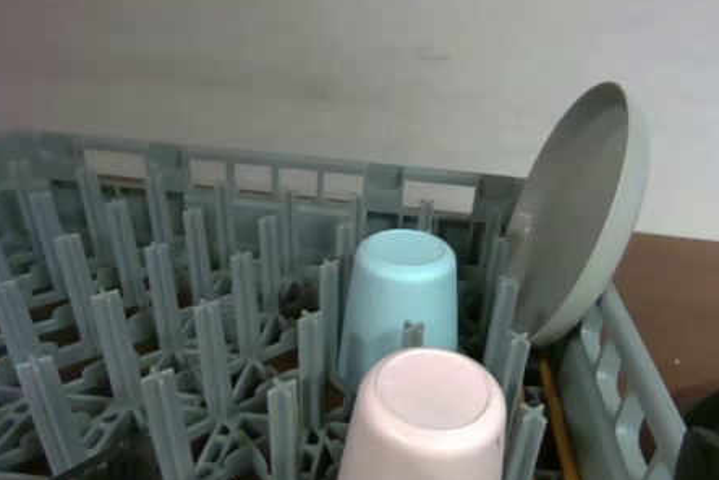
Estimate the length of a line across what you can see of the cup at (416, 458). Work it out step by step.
True span: about 6.1 cm
Endpoints: (343, 451), (501, 468)
Apparent span = sqrt((501 - 343)^2 + (468 - 451)^2) = 159 px
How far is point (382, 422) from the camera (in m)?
0.19
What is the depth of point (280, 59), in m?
0.56
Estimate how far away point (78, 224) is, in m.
0.46
